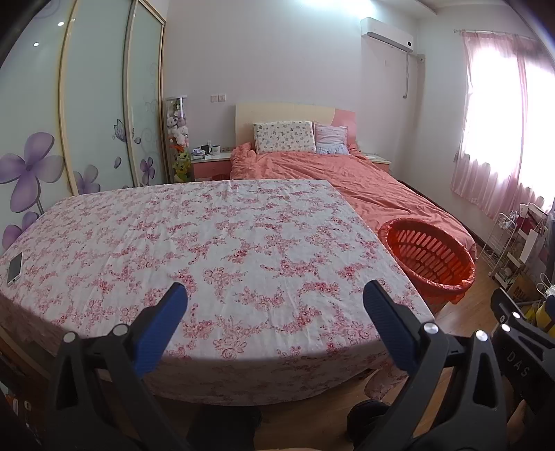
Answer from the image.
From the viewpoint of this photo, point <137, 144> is 4.9 feet away.
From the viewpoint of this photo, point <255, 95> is 6.8 feet away.
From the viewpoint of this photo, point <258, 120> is 7.1 feet away.
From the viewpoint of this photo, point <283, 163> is 5.9 feet away.
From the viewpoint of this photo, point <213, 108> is 6.8 feet away.
